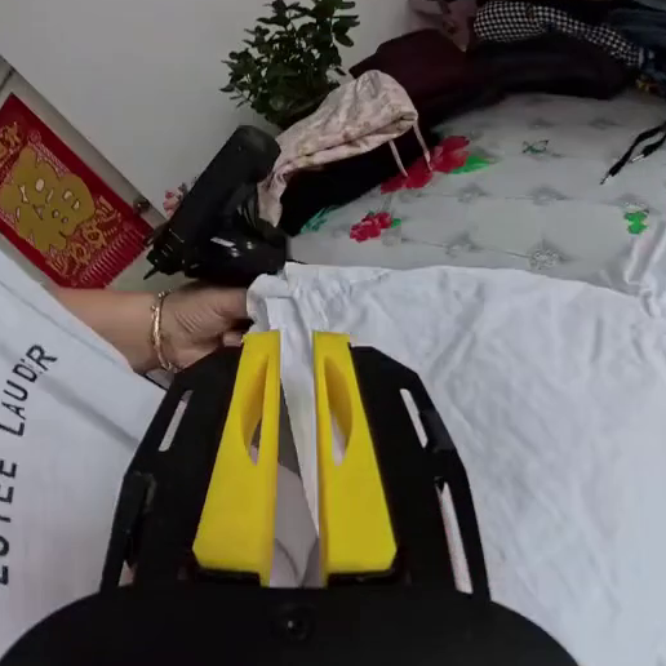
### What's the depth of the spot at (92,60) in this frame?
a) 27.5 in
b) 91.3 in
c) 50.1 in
c)

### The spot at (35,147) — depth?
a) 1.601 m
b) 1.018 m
a)

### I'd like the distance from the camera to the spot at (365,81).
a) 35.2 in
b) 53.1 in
a)

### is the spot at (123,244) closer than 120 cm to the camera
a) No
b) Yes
a)

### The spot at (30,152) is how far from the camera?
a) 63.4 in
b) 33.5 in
a)

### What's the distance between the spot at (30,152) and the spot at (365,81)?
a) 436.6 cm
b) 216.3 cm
b)

